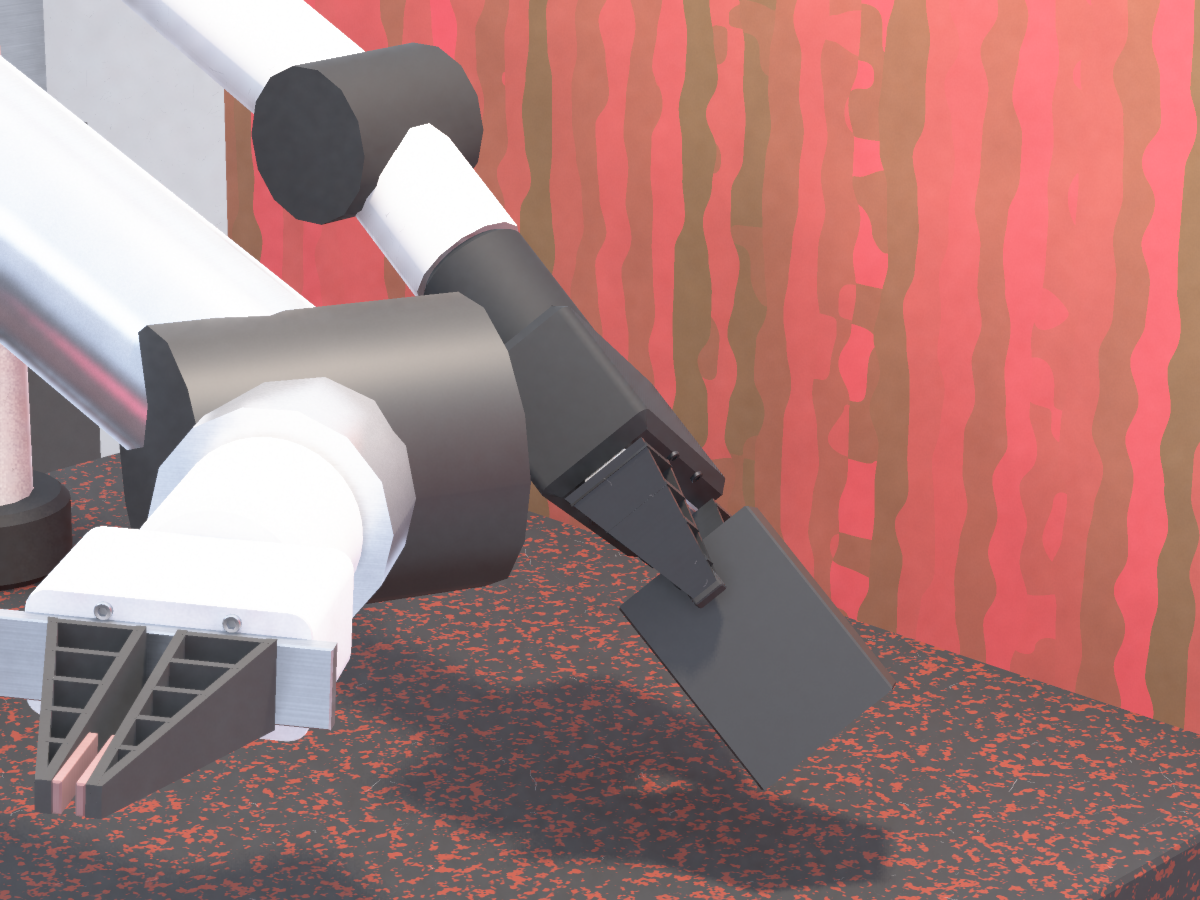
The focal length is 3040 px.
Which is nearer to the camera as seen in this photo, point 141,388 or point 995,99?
point 141,388

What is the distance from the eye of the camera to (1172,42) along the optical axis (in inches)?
45.14

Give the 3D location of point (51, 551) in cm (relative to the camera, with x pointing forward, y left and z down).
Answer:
(135.0, 24.4, 4.5)

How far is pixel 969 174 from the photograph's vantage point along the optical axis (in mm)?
1226

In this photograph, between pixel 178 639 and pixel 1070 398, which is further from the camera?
pixel 1070 398

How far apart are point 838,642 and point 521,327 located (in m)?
0.17

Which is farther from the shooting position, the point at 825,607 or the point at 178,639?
the point at 825,607

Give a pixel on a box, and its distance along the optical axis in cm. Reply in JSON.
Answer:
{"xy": [761, 650], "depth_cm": 105.8}

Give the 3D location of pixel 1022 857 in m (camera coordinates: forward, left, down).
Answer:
(1.101, -0.153, 0.148)

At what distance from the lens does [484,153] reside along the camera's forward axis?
1.42 m

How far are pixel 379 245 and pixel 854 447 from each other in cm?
25.6

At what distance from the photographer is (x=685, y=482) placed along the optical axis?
111.8 centimetres

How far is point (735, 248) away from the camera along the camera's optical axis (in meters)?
1.32

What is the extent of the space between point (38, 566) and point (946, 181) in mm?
436

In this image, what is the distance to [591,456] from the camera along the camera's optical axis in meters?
1.05

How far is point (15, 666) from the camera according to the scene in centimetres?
78.7

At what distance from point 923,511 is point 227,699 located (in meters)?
0.58

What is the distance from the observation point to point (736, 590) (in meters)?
1.06
